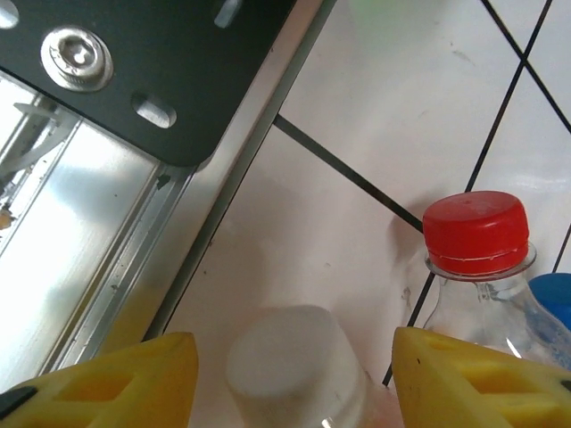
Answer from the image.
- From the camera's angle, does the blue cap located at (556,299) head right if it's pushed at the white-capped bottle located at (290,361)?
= no
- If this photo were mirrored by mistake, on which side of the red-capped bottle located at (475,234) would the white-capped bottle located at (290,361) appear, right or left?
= right
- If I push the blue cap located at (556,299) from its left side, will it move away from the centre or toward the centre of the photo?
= away from the centre
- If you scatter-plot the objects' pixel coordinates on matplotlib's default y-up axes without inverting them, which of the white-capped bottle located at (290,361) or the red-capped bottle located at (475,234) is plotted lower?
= the red-capped bottle
